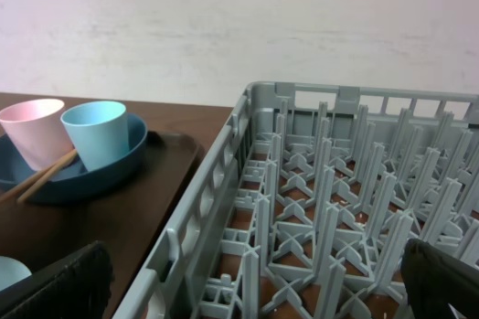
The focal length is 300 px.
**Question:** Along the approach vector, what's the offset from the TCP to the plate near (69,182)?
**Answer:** The approach-axis offset between the TCP and the plate near (69,182) is 0.214 metres.

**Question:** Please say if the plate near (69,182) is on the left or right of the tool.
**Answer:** Relative to the end effector, the plate near (69,182) falls on the left.

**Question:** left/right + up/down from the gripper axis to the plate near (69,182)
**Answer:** Aligning the claw with the plate near (69,182) in the gripper's frame takes 0.203 metres left and 0.089 metres down.

